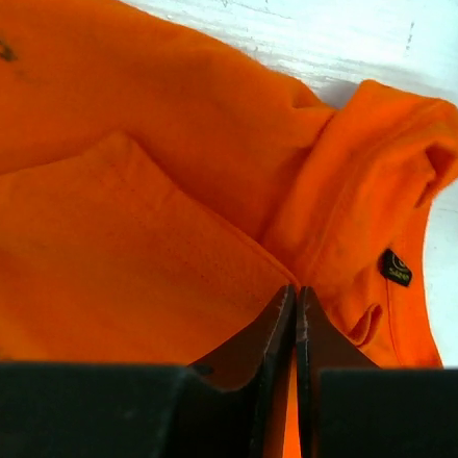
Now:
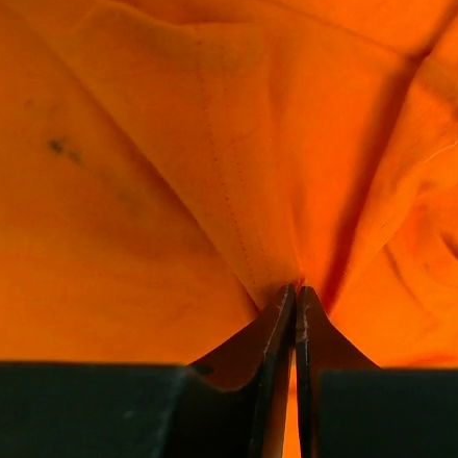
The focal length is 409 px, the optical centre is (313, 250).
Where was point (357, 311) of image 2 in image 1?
hidden
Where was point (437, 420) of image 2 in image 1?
on the gripper
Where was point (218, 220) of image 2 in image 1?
hidden
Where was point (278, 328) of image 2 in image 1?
on the gripper
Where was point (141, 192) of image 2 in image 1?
hidden
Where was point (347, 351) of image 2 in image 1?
on the gripper
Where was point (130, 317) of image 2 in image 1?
out of view
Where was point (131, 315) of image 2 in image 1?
out of view
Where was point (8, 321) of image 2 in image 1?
out of view
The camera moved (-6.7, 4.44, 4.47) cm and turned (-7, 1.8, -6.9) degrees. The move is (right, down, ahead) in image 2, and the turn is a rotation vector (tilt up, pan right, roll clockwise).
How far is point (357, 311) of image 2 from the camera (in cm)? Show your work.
Same point in image 1: hidden, so can't triangulate
Depth by eye ≈ 19.1 cm
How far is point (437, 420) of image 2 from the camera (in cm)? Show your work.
Same point in image 1: it moves with the camera, so can't triangulate
Depth by eye ≈ 3.2 cm
